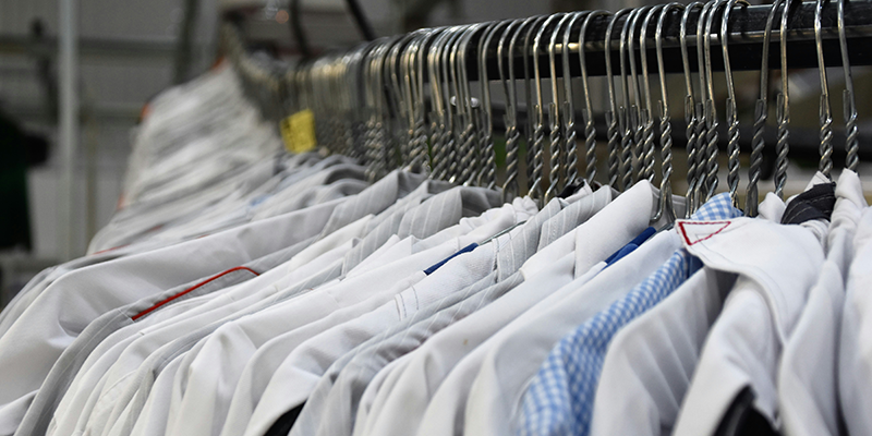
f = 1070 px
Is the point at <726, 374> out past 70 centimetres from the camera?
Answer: no
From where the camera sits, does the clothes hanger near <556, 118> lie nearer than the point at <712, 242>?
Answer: no
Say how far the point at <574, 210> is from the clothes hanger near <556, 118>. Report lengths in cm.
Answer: roughly 8.7 centimetres
